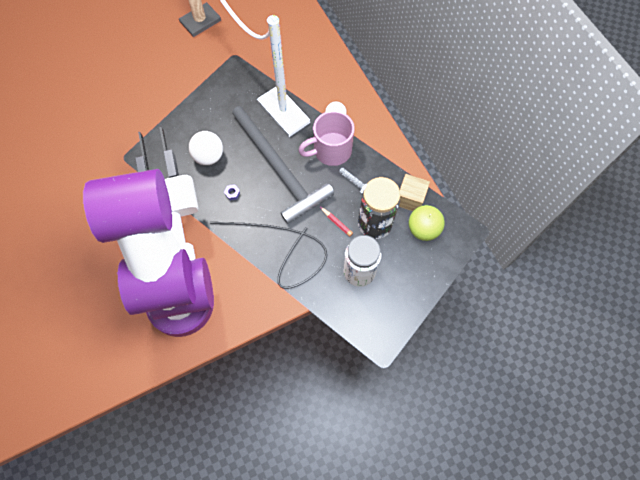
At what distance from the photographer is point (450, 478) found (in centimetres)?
147.4

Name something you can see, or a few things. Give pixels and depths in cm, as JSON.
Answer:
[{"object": "block", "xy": [412, 192], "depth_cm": 103.1}, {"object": "mug", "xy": [331, 133], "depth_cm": 113.1}]

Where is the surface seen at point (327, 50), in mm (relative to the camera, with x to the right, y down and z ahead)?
(17, -426, 1214)

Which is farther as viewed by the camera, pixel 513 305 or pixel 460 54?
pixel 513 305

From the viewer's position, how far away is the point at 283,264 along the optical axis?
102.6 cm

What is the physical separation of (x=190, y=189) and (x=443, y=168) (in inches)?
40.98

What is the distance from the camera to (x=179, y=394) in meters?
1.557

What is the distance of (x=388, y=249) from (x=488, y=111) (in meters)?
0.569

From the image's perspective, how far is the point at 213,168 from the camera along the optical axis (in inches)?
43.55

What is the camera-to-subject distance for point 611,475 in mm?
1476

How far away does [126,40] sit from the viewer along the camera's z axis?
4.023 feet

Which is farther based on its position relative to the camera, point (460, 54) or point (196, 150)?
point (460, 54)

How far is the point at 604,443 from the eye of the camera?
59.26 inches

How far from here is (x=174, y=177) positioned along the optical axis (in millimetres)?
962

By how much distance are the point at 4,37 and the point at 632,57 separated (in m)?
2.022

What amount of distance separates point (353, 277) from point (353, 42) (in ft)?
4.328

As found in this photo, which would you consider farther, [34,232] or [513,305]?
[513,305]

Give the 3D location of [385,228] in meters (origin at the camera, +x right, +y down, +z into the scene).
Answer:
(0.121, -0.021, 1.001)
